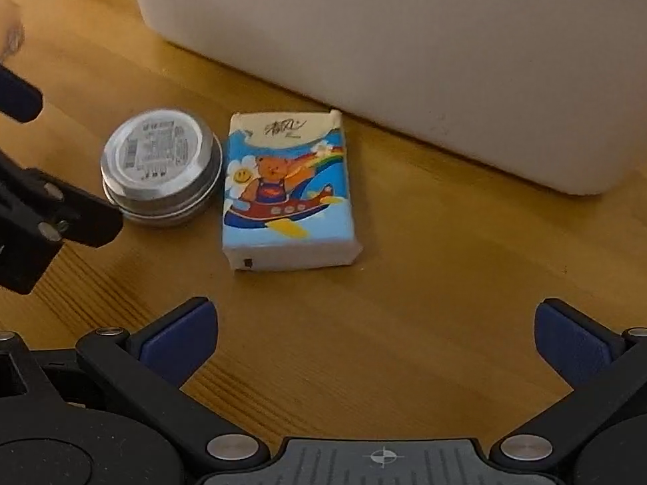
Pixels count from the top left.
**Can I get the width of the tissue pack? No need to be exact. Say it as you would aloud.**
forty-eight millimetres

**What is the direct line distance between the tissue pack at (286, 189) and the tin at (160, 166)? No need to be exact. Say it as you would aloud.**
fifty-three millimetres

